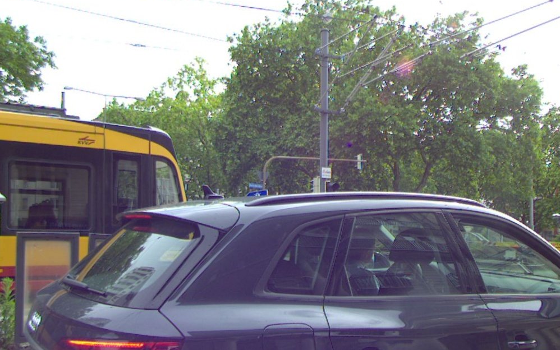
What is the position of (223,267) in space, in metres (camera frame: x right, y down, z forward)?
(-0.22, 0.34, 2.12)

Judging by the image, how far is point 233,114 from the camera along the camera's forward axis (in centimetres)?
4534

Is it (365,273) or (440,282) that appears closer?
(440,282)

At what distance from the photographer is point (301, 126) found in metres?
43.2

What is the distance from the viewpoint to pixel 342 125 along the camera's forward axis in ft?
122

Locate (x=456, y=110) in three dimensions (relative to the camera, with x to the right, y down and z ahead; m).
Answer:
(11.83, -4.08, 37.70)

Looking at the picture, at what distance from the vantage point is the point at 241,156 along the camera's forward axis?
5248cm

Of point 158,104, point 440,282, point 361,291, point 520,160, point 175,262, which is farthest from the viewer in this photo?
point 158,104

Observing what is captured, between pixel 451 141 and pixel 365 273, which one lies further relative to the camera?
pixel 451 141

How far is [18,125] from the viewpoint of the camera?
9.80 m

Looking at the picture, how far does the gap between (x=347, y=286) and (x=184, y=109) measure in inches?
2030

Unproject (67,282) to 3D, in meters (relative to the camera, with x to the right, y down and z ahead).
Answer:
(-0.97, 0.48, 2.49)

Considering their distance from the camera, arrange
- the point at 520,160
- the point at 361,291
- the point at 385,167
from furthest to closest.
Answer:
the point at 385,167 → the point at 520,160 → the point at 361,291

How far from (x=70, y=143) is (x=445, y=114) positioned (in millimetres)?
31696

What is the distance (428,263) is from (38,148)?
28.8 ft

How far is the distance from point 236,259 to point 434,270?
1.09 meters

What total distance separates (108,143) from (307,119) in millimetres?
34268

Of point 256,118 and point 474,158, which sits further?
point 256,118

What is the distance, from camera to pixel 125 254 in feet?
9.59

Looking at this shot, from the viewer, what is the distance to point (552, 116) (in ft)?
256

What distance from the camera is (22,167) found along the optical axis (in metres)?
11.9

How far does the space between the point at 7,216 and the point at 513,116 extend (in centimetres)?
4117

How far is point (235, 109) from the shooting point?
46434 millimetres
